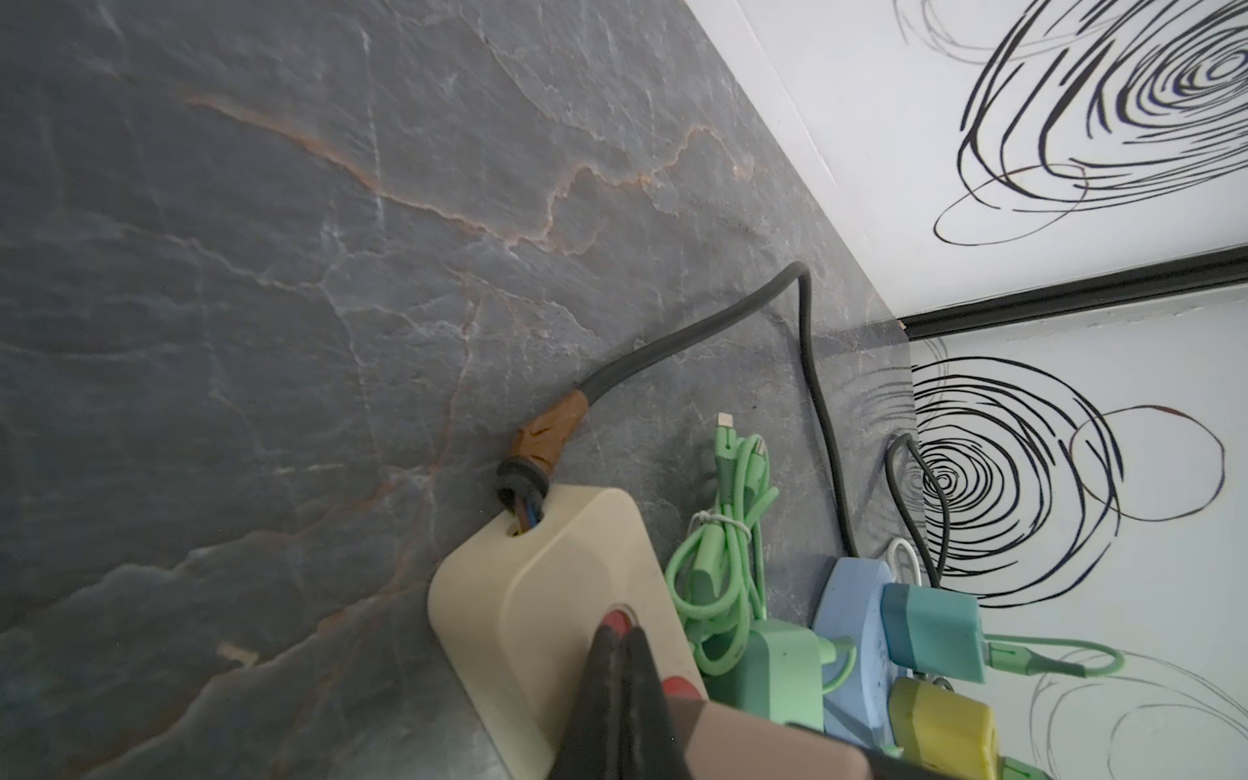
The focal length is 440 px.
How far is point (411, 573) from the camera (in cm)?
9.7
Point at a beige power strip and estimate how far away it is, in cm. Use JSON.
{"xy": [522, 591], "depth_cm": 8.4}
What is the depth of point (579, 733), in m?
0.07
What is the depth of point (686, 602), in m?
0.15
